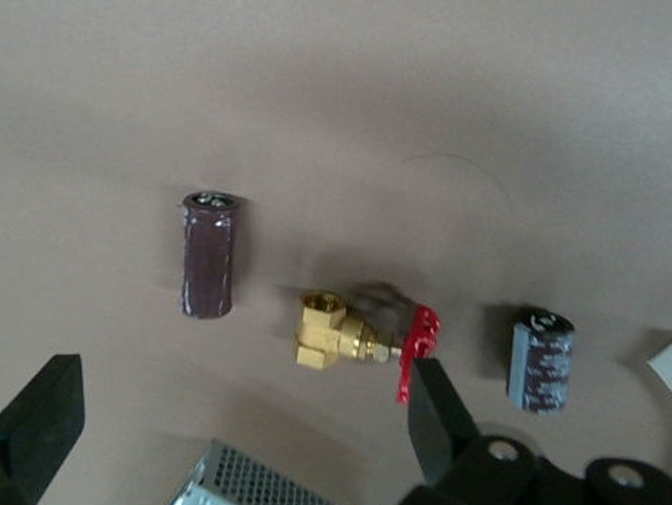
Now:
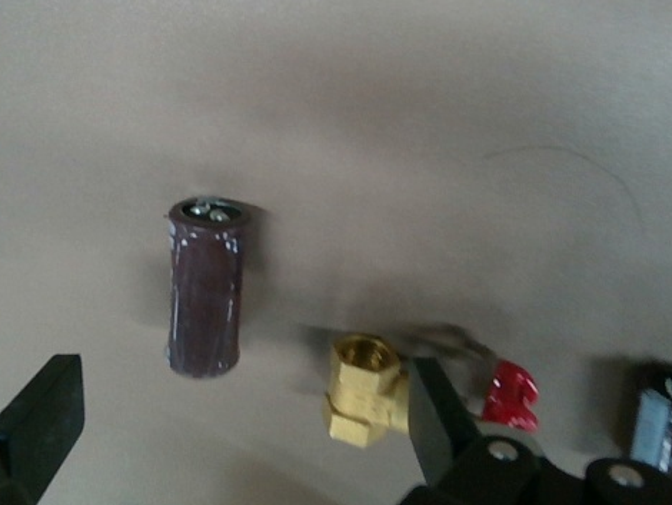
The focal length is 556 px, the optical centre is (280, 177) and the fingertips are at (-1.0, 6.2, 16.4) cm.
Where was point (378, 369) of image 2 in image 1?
[330, 311]
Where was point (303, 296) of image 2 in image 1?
[278, 262]
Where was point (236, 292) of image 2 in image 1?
[229, 261]
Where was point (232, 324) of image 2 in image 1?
[226, 280]
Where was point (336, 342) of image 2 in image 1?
[301, 295]
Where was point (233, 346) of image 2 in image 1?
[227, 300]
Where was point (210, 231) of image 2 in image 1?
[212, 212]
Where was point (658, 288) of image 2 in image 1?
[526, 253]
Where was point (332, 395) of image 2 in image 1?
[298, 332]
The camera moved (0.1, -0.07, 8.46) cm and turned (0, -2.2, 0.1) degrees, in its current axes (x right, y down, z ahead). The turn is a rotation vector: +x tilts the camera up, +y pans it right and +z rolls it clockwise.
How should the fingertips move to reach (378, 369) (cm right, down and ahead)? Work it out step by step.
Match in image 1: (330, 311)
Lens distortion: small
Corrected for the turn = (330, 311) rotated by (0, 2.2, -0.1) degrees = (352, 311)
Parallax in y = 311 - 369 = -58 px
Pixels from centre = 311 - 177 = 134 px
Depth = (focal length · move down - pixels from centre · move ahead) / parallax = (556 · (-0.07) - 134 · 8.46) / (-58) = (-38.92 - 1133.64) / (-58) = -1172.56 / (-58) = 20.2 cm
Right of the camera = (x - centre x) · depth / focal length = (378 - 280) · 20.2 / 556 = 3.6 cm
Down from the camera = (y - centre y) · depth / focal length = (369 - 177) · 20.2 / 556 = 7.0 cm
From the fingertips = (right, down, depth) - fingertips = (3.6, 7.0, 20.2) - (-1.0, 6.2, 16.4) = (4.6, 0.8, 3.8) cm
Would the fingertips close on that exact spot? no
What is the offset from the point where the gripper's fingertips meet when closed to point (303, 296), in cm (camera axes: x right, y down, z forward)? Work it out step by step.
Match in image 1: (278, 262)
Lens distortion: small
Corrected for the turn = (278, 262) rotated by (0, 2.2, -0.1) degrees = (300, 262)
Parallax in y = 262 - 296 = -34 px
Pixels from centre = 262 - 177 = 85 px
Depth = (focal length · move down - pixels from centre · move ahead) / parallax = (556 · (-0.07) - 85 · 8.46) / (-34) = (-38.92 - 719.1) / (-34) = -758.02 / (-34) = 22.3 cm
Right of the camera = (x - centre x) · depth / focal length = (303 - 280) · 22.3 / 556 = 0.9 cm
Down from the camera = (y - centre y) · depth / focal length = (296 - 177) · 22.3 / 556 = 4.8 cm
From the fingertips = (right, down, depth) - fingertips = (0.9, 4.8, 22.3) - (-1.0, 6.2, 16.4) = (1.9, -1.4, 5.9) cm
Would the fingertips close on that exact spot? no
